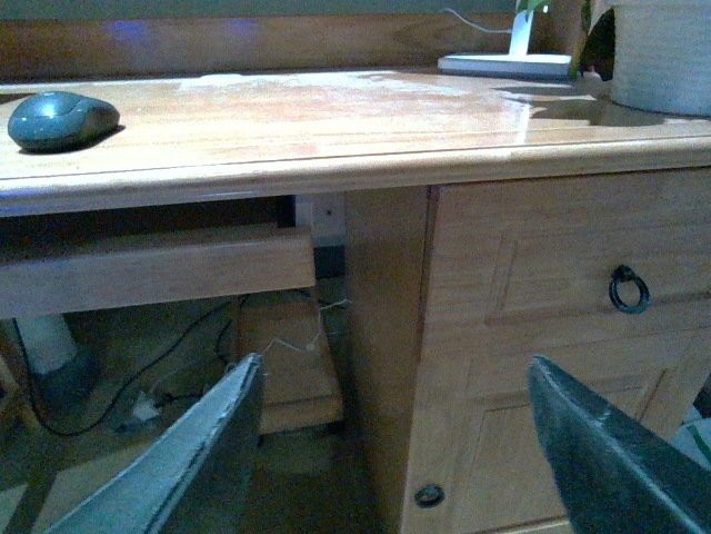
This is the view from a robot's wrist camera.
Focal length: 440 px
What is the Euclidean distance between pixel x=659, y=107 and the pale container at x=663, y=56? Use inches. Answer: Around 1.8 inches.
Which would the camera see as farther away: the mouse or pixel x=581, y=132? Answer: The farther one is pixel x=581, y=132.
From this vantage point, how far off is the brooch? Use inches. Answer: The camera can't see the brooch from here.
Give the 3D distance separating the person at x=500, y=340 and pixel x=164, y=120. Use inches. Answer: I can't see the person here.
